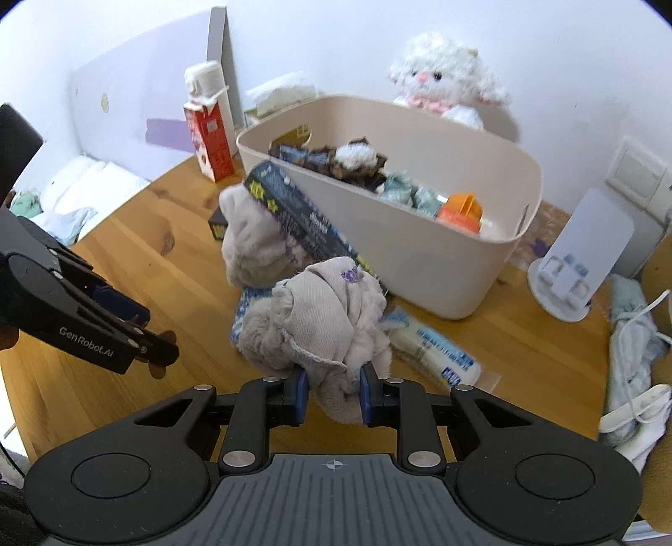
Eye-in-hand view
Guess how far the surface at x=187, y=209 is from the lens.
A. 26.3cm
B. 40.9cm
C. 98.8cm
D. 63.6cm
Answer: B. 40.9cm
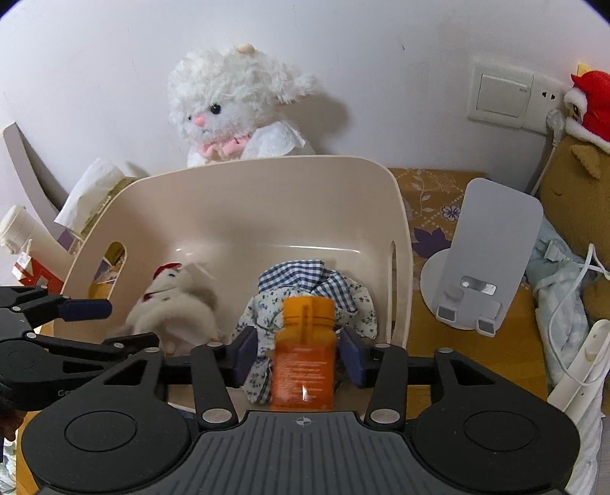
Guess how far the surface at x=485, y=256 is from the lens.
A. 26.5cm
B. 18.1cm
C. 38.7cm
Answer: B. 18.1cm
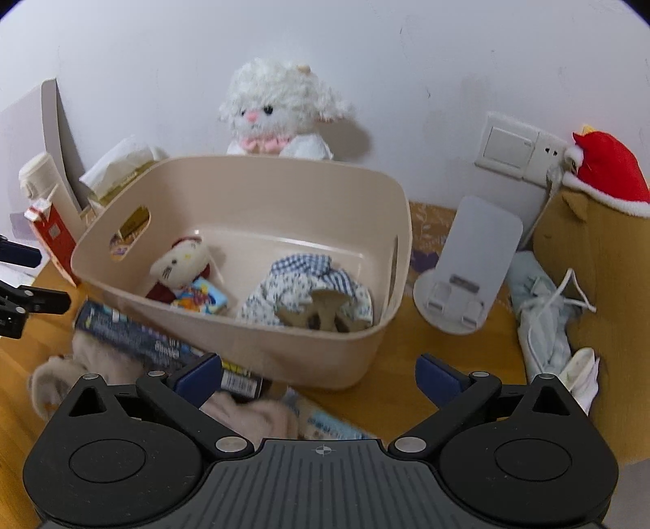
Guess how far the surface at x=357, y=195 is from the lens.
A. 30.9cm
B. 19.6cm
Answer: A. 30.9cm
